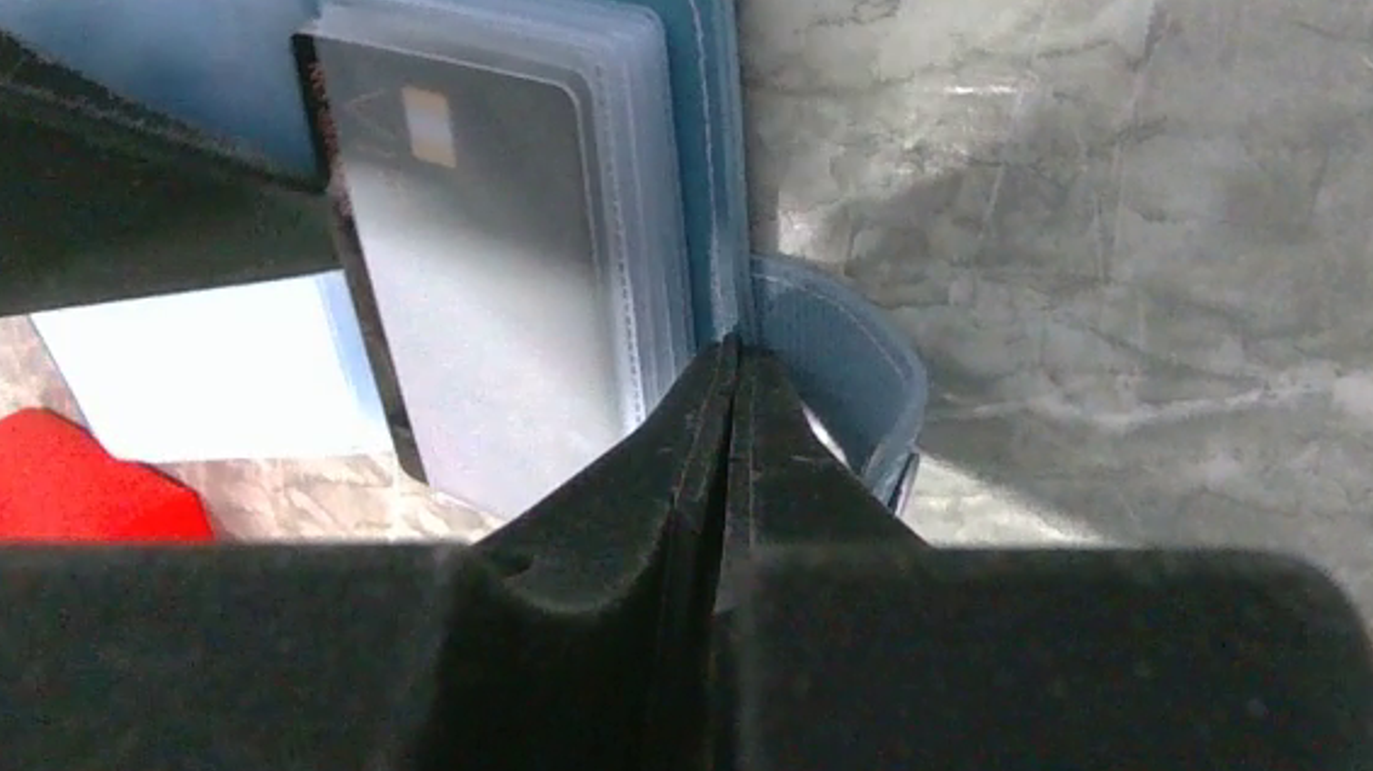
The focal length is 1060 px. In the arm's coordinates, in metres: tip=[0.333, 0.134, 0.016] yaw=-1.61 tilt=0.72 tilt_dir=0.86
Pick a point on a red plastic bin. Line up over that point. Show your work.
Red plastic bin: pixel (20, 483)
Going straight down, the gripper lands at: (760, 350)
Offset right in the picture: about -0.254 m
Offset up in the picture: about -0.122 m
Picture right, in the arm's axes = (cos(yaw), sin(yaw)) = (cos(-1.61), sin(-1.61)) = (-0.039, -0.999)
Picture up, in the arm's axes = (-sin(yaw), cos(yaw)) = (0.999, -0.039)
Move = offset right * picture right + offset up * picture up = -0.254 * (-0.039, -0.999) + (-0.122) * (0.999, -0.039) = (-0.112, 0.259) m
Goal = tip + move = (0.333, 0.134) + (-0.112, 0.259) = (0.221, 0.393) m
Length of the move = sqrt((-0.112)^2 + 0.259^2) = 0.282 m
Lined up already (within 0.02 m)? 0.282 >= 0.02, so no
